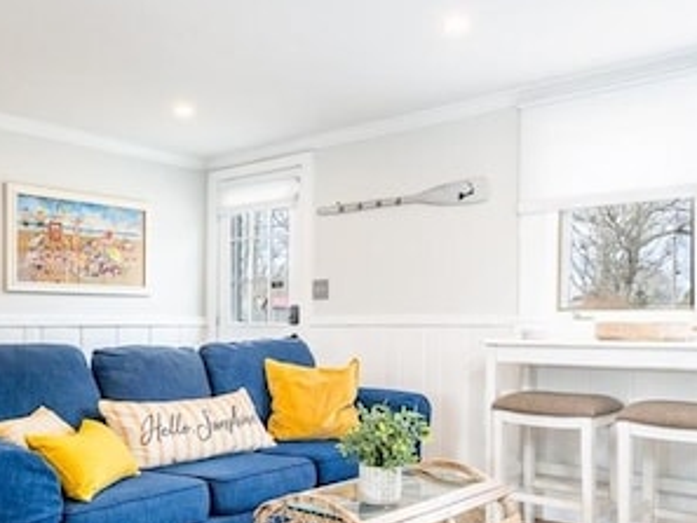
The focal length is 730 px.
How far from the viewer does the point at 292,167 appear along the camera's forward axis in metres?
5.04

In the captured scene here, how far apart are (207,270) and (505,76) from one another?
2637mm

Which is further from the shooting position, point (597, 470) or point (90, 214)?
point (90, 214)

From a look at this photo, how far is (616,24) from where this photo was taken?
126 inches

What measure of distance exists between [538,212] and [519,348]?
80 centimetres

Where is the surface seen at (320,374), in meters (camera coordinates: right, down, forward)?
(-0.15, 0.57, 3.60)

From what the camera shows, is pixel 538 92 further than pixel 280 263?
No

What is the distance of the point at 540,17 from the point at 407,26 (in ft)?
1.75

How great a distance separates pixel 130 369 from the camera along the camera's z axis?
3085mm

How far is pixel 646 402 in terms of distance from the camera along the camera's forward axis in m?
3.14

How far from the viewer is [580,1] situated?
2.97m

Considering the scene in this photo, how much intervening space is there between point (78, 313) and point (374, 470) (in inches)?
118

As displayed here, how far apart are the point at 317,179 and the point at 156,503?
291cm

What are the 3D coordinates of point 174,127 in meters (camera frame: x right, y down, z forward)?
(-1.10, -0.82, 4.67)

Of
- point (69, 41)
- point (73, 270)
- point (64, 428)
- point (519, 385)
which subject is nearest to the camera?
point (64, 428)

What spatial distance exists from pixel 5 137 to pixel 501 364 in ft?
10.4

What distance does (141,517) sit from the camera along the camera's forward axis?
7.49ft

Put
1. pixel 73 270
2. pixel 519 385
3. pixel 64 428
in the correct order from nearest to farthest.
pixel 64 428
pixel 519 385
pixel 73 270

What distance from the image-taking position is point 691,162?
3.50m

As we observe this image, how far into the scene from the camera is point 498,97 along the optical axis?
13.4 feet

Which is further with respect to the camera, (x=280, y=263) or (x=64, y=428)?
(x=280, y=263)

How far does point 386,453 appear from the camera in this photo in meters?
2.30

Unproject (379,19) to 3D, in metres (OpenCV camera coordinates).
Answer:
(0.11, -0.96, 3.12)
